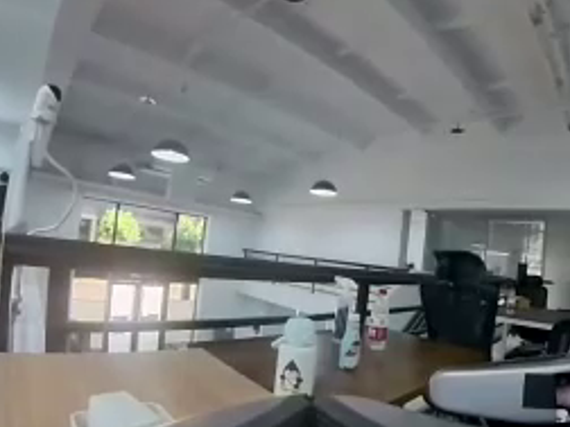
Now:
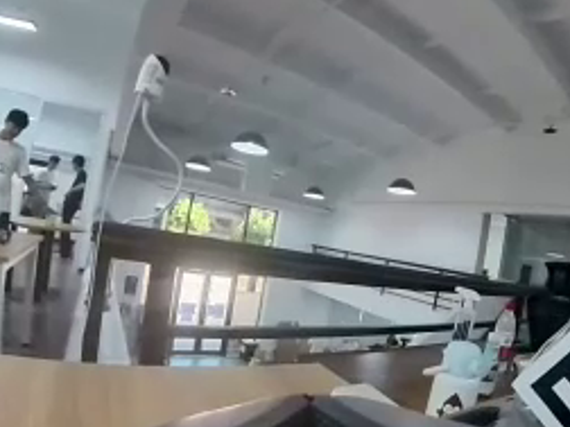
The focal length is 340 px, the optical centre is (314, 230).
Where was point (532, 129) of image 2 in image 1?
[444, 130]
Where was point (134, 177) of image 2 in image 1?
[55, 188]
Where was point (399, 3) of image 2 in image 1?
[309, 13]
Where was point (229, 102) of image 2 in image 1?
[151, 110]
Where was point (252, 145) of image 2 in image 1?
[172, 153]
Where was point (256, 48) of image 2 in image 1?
[175, 57]
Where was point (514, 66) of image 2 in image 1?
[424, 71]
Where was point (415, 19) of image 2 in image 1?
[327, 28]
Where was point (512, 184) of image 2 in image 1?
[429, 181]
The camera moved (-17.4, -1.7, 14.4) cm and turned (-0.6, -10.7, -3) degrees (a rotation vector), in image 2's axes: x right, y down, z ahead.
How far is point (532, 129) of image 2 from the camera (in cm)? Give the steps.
Match in image 1: (444, 130)
Lens distortion: too large to triangulate
Depth ≈ 484.0 cm
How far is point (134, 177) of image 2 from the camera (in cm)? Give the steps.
Match in image 1: (55, 188)
Lens distortion: too large to triangulate
Depth ≈ 545.0 cm
